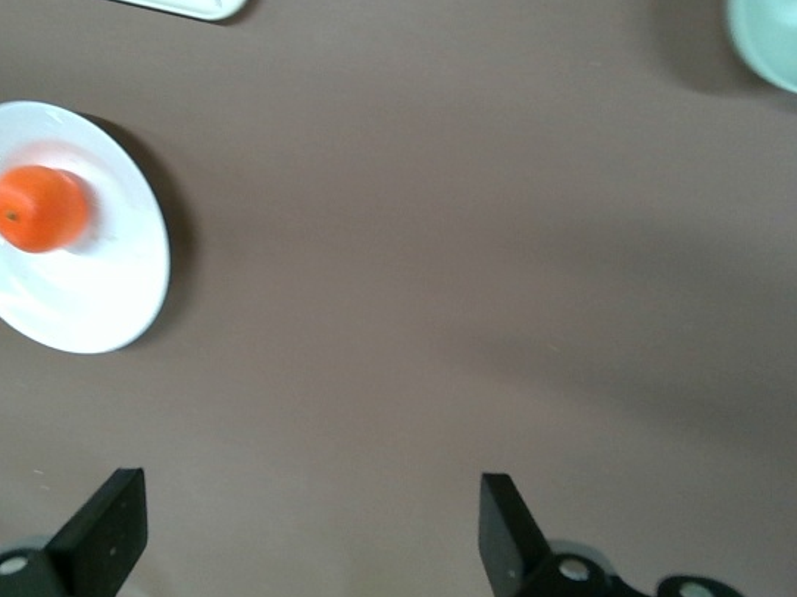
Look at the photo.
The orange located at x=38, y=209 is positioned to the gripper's left.
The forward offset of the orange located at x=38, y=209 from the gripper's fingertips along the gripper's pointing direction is 31.2 centimeters.
